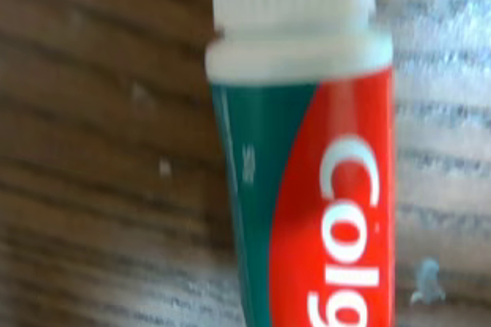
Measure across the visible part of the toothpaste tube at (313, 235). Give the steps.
True span ≈ 1.9 cm
Edges: (236, 237), (392, 233)
Span in pixels = √((392 − 236)² + (237 − 233)²) = 156 px
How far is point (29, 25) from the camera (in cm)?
7.0
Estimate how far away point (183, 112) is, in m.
0.075
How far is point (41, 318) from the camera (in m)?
0.089
